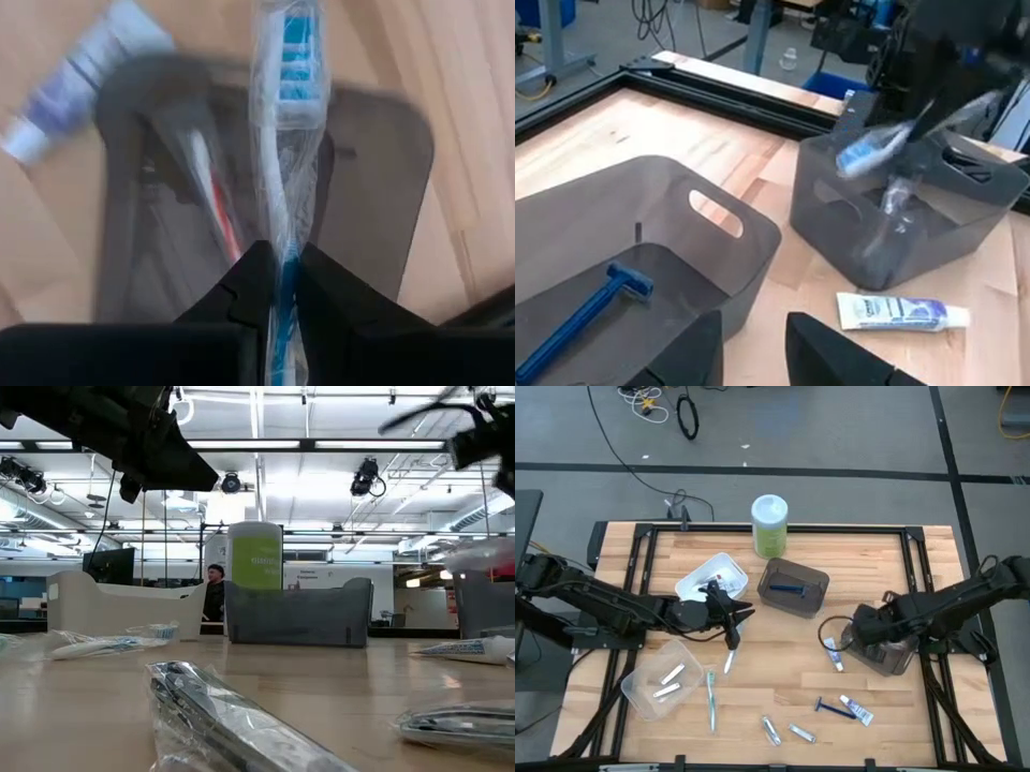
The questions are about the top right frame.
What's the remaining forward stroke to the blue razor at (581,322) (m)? 0.181 m
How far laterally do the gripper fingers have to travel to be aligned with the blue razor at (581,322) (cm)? 10.1 cm to the left
